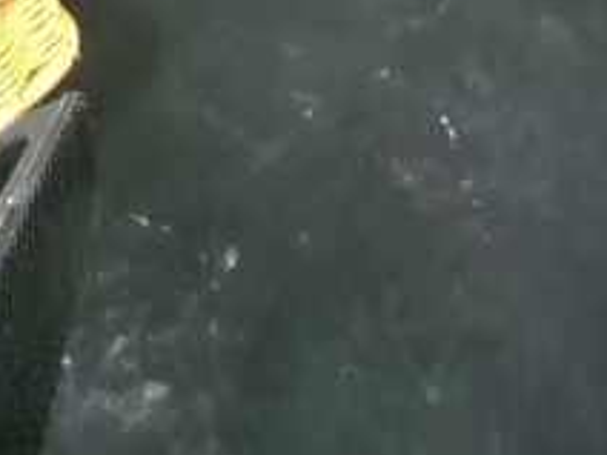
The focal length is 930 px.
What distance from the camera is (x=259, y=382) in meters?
0.32

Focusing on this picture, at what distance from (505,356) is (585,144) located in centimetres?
9.7

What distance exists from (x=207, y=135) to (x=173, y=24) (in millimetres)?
59

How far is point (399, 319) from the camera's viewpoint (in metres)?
0.33

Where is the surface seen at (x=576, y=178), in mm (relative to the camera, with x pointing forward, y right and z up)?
(359, 108, 19)

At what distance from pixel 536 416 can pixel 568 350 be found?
2.7 centimetres

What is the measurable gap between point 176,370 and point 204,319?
0.02 m

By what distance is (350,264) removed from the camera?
34.3cm

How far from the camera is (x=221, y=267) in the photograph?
342 mm

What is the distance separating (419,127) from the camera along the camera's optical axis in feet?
1.21

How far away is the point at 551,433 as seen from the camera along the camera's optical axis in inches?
12.41

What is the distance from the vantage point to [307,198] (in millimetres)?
355

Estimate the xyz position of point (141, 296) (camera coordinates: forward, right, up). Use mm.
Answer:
(337, -57, -24)

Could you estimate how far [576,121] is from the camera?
371mm

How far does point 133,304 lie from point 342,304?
7.4 centimetres

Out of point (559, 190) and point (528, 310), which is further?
point (559, 190)

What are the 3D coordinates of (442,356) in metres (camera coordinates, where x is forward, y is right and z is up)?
(0.327, 0.049, -0.045)

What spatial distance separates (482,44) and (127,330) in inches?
7.38

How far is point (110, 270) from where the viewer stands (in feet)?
1.12
